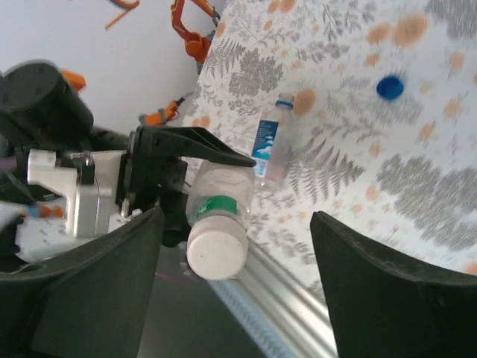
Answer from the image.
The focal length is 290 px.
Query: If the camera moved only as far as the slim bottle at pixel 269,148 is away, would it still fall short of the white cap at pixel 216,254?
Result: no
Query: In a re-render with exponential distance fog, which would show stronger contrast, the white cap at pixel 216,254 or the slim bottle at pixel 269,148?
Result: the white cap
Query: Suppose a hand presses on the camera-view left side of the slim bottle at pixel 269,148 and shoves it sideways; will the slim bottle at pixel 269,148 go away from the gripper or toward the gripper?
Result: away from the gripper
